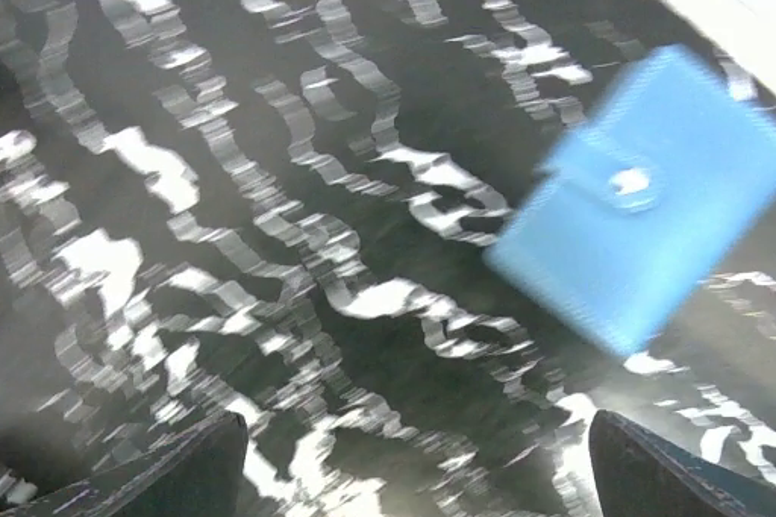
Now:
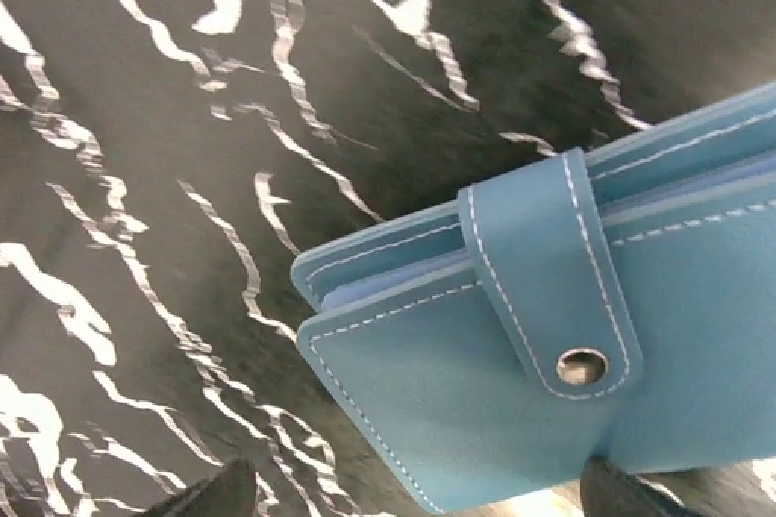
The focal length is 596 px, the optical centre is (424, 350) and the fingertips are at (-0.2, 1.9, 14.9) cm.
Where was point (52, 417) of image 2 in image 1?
[133, 257]
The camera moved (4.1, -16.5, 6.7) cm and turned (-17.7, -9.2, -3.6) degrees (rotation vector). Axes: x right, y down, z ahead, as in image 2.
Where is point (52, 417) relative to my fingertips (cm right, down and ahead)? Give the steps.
Same point in image 1: (133, 257)
Lens distortion: small
Without the rotation = (133, 257) rotated by (17.7, 9.2, 3.6) degrees = (233, 48)
Parallax in y = 48 - 417 = -369 px
Pixels from centre = 48 - 350 = -302 px
Depth = (focal length × move down - pixels from centre × move ahead) / parallax = (596 × (-16.5) - (-302) × 6.7) / (-369) = (-9834 - (-2023.4)) / (-369) = -7810.6 / (-369) = 21.2 cm
Right of the camera ≈ -13.4 cm
Down from the camera ≈ 2.4 cm
Offset = (right, down, depth) - fingertips = (-13.4, 2.4, 21.2) - (-0.2, 1.9, 14.9) = (-13.2, 0.5, 6.3) cm
Between the fingers? no
